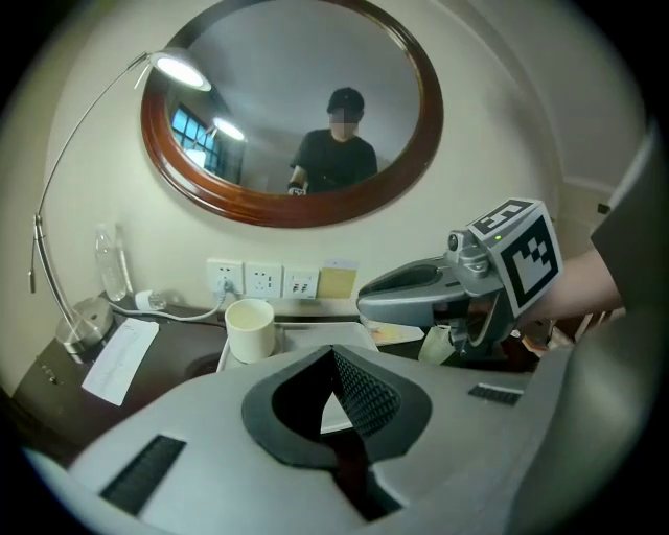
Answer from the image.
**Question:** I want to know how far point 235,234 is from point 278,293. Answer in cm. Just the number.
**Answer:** 18.0

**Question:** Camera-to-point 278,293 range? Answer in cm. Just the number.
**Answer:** 39.7

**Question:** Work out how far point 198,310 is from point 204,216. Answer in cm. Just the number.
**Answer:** 25.2

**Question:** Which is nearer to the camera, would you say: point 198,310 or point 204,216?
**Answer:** point 204,216

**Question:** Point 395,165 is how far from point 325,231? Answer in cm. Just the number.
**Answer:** 24.0

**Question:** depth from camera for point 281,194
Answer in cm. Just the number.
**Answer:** 30.5

